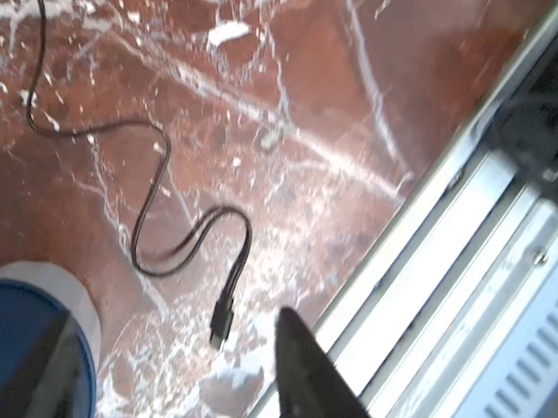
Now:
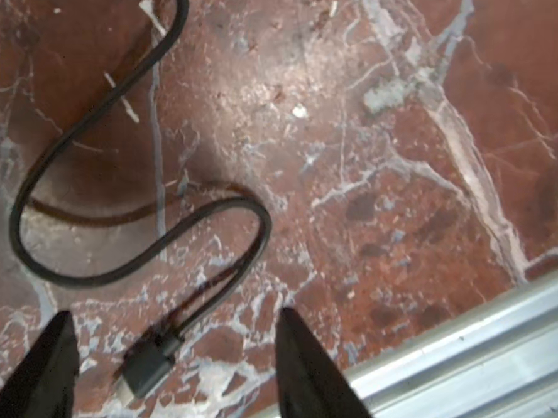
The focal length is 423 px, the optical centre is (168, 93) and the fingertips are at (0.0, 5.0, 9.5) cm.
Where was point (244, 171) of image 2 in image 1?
[225, 198]
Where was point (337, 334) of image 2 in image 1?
[318, 271]
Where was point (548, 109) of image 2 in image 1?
[350, 112]
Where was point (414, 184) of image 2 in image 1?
[307, 173]
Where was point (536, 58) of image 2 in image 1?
[327, 95]
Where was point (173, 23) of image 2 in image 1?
[166, 147]
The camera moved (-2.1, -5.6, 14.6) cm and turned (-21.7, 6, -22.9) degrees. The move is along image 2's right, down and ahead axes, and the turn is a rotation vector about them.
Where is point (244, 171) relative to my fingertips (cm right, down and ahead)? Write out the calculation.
Same point in image 1: (225, 198)
Lens distortion: small
Without the rotation = (225, 198) rotated by (21.7, -6, 22.9) degrees = (168, 44)
Disparity in y = 44 − 171 = -127 px
Pixels from centre = 44 − 93 = -49 px
Depth = (focal length × move down − pixels from centre × move ahead) ÷ disparity = (423 × (-5.6) − (-49) × 14.6) ÷ (-127) = (-2368.8 − (-715.4)) ÷ (-127) = -1653.4 ÷ (-127) = 13.0 cm
Right of the camera ≈ 2.3 cm
Down from the camera ≈ 2.2 cm
From the fingertips = (right, down, depth) − fingertips = (2.3, 2.2, 13.0) − (0.0, 5.0, 9.5) = (2.3, -2.8, 3.5) cm
Between the fingers? no
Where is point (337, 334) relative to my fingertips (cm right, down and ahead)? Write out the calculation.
Same point in image 1: (318, 271)
Lens distortion: small
Without the rotation = (318, 271) rotated by (21.7, -6, 22.9) degrees = (217, 133)
Disparity in y = 133 − 334 = -201 px
Pixels from centre = 133 − 93 = 40 px
Depth = (focal length × move down − pixels from centre × move ahead) ÷ disparity = (423 × (-5.6) − 40 × 14.6) ÷ (-201) = (-2368.8 − 584) ÷ (-201) = -2952.8 ÷ (-201) = 14.7 cm
Right of the camera ≈ 5.9 cm
Down from the camera ≈ 7.9 cm
From the fingertips = (right, down, depth) − fingertips = (5.9, 7.9, 14.7) − (0.0, 5.0, 9.5) = (5.9, 2.9, 5.2) cm
Between the fingers? no
